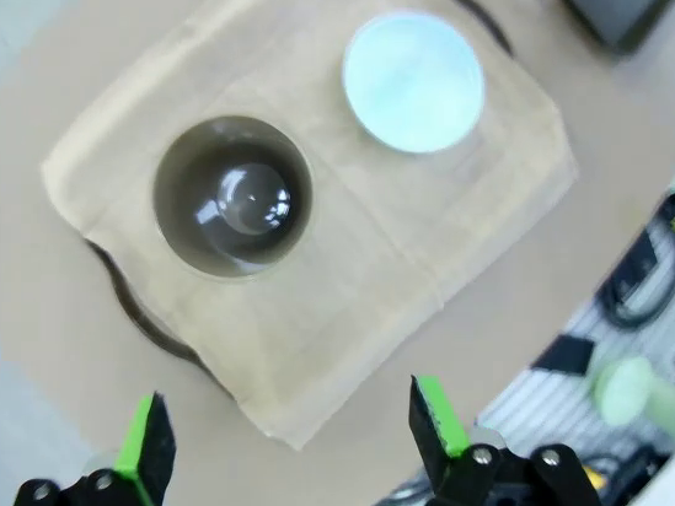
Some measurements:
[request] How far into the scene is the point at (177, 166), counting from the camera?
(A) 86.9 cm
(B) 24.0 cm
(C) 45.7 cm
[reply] B
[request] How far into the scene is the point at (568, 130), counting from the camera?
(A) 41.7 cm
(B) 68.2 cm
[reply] A
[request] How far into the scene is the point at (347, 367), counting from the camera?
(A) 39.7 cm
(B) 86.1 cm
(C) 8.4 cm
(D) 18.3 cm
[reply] A
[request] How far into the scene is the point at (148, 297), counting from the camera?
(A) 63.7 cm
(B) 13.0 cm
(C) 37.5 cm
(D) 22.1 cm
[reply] C
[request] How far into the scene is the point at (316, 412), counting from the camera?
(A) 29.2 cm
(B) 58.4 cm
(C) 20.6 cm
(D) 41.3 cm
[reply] D
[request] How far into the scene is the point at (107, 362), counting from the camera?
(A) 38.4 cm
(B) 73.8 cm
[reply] A
